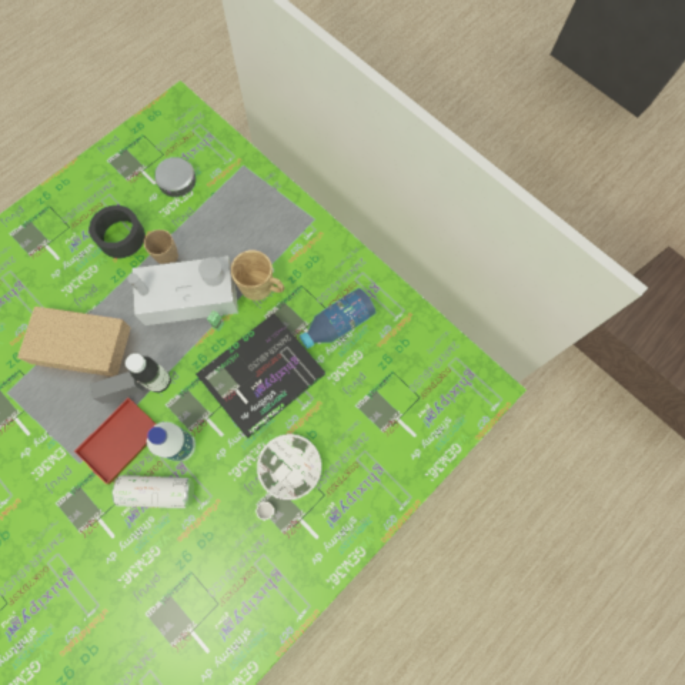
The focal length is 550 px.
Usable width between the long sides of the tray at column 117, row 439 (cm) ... 9 cm
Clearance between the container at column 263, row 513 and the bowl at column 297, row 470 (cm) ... 2 cm
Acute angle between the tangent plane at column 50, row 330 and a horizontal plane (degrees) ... 0 degrees
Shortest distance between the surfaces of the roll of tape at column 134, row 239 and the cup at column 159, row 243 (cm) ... 3 cm
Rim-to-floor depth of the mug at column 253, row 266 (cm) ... 8 cm
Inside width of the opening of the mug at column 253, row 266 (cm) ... 7 cm
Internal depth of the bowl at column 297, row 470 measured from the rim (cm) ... 3 cm
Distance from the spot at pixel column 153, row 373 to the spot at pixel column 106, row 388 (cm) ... 12 cm
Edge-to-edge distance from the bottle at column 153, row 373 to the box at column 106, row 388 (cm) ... 1 cm
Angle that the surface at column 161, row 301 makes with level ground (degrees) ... 1 degree
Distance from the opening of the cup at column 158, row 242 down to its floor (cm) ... 6 cm
